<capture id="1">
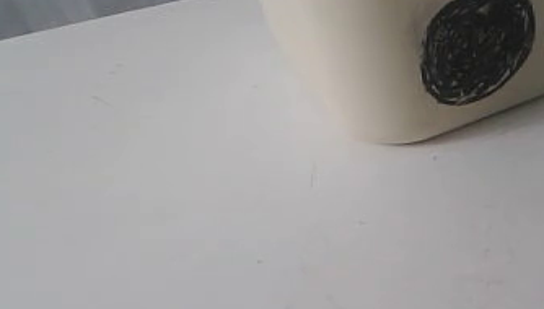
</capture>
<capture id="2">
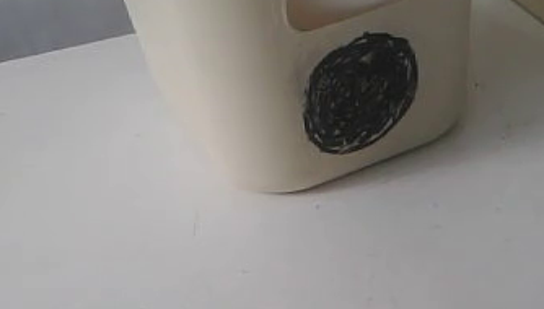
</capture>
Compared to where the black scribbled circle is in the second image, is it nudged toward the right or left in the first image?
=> right
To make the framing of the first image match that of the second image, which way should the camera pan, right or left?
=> right
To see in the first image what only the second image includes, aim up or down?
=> up
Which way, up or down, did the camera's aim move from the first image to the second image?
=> up
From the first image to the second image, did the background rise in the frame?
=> no
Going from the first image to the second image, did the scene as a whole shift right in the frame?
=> no
